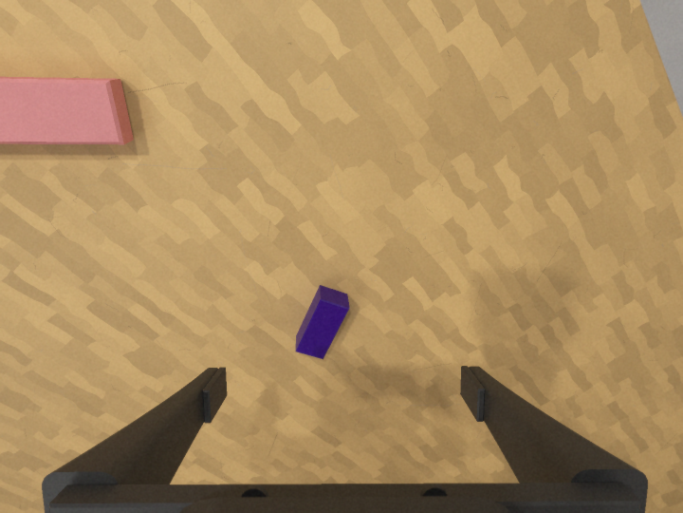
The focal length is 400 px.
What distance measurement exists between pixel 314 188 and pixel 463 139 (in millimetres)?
83

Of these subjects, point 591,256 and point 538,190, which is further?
point 591,256

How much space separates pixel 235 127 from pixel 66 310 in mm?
152

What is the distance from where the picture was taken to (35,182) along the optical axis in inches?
7.95

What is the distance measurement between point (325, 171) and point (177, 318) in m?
0.130

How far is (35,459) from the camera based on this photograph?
0.292 m

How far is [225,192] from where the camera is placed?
0.212 metres

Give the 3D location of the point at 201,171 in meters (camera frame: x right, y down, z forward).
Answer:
(-0.072, -0.044, 0.206)

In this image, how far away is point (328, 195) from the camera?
0.711ft

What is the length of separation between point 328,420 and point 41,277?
20.8cm

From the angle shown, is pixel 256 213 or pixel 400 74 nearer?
pixel 400 74

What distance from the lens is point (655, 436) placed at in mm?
335

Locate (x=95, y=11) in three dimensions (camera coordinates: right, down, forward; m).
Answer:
(-0.106, -0.105, 0.171)

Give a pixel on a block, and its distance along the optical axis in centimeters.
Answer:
[322, 322], 23.4 centimeters

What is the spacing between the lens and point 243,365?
26.6 centimetres

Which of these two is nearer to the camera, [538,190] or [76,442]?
[538,190]

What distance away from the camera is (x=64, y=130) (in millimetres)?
179

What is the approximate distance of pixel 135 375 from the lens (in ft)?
0.865
